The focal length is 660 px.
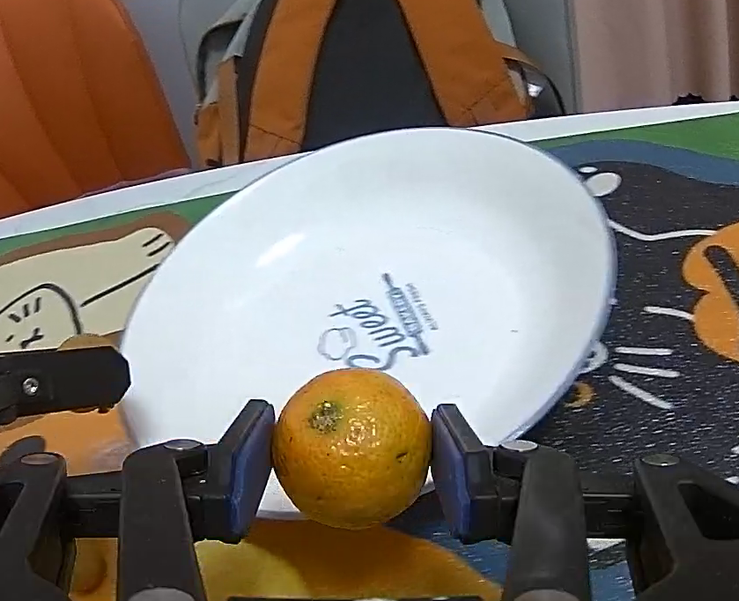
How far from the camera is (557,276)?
0.244m

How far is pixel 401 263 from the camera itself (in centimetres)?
30.1

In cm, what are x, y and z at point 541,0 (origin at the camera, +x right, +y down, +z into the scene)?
(16.5, -28.2, 56.2)

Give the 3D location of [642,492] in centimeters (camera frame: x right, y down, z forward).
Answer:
(3.9, 2.8, 8.6)

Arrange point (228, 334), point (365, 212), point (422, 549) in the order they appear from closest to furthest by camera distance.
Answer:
point (422, 549)
point (228, 334)
point (365, 212)

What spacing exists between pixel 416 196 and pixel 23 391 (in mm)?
210

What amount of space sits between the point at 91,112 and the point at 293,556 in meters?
0.932

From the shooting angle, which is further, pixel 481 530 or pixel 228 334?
pixel 228 334

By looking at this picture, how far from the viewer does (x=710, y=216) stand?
269 millimetres

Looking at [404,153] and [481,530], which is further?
[404,153]

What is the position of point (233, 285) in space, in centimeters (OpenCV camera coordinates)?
(-6.5, -0.7, 31.0)

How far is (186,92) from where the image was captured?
1.001 m

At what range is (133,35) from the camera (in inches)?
34.28

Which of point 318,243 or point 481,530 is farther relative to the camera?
point 318,243

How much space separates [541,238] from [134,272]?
0.249 m

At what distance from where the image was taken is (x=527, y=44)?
0.585m

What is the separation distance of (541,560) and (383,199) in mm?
262

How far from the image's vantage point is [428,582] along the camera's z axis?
201mm

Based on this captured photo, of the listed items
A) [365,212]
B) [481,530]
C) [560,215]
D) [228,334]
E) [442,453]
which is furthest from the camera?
[365,212]

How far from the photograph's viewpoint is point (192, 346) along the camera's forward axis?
0.939 feet

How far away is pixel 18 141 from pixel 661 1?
132.7 cm

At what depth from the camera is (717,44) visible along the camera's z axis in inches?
49.19

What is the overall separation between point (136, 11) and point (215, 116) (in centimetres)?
44.5
